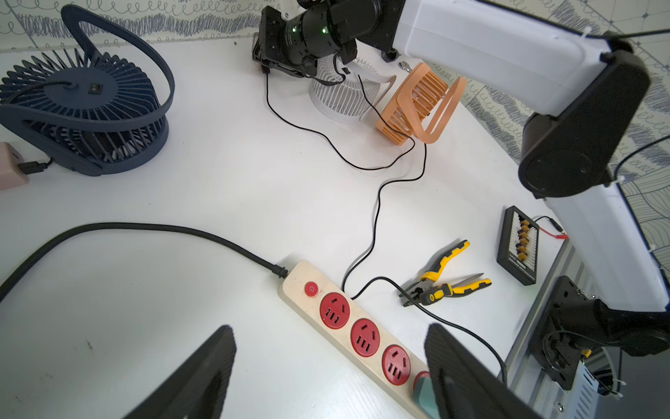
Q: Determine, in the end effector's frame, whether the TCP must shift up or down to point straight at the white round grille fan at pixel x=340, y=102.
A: up
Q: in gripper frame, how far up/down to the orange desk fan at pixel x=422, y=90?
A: 2.7 in up
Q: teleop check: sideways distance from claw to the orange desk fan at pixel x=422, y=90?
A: 6.0 in right
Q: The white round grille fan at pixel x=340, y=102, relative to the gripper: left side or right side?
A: right
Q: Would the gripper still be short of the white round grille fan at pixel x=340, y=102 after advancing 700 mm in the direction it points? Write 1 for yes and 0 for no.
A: 0
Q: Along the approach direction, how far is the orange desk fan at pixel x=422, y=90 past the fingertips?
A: 14.4 in
